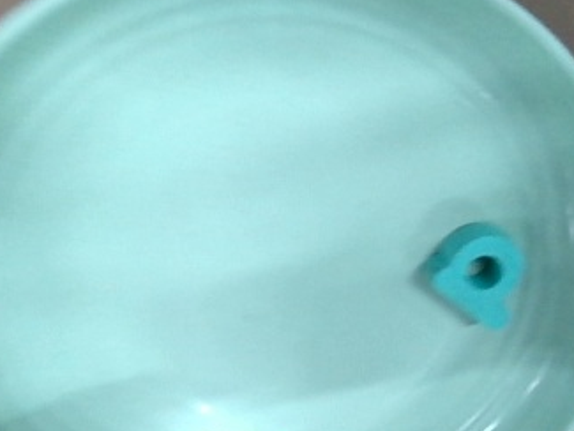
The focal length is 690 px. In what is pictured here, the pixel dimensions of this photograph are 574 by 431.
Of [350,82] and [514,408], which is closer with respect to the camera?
[350,82]

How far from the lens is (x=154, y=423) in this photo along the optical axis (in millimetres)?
211

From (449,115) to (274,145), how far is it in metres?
0.05

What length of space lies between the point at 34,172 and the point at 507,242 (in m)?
0.13

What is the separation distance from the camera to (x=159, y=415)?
0.21 m

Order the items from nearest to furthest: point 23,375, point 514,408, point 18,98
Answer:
point 18,98, point 23,375, point 514,408

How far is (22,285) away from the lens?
0.609ft

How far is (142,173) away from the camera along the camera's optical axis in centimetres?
18.0

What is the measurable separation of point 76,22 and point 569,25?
12.6 centimetres

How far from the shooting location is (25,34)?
145 millimetres

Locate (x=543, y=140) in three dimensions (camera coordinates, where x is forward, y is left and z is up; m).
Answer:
(0.181, -0.068, 0.020)

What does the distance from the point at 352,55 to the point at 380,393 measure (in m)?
0.11

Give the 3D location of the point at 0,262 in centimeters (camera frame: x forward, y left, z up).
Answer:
(18.1, 7.6, -1.3)

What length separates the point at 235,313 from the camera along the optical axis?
20.1 centimetres

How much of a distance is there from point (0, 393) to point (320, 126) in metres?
0.12

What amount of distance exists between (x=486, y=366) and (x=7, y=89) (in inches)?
6.31

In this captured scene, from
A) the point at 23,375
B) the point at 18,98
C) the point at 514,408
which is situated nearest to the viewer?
the point at 18,98

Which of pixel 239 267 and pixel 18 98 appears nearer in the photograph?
pixel 18 98

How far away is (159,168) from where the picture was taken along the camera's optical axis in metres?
0.18

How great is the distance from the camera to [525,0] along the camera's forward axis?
7.11 inches

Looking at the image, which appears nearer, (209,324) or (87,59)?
(87,59)

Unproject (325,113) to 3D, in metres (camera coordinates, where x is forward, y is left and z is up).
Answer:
(0.181, -0.010, 0.026)

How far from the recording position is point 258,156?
18.3 cm
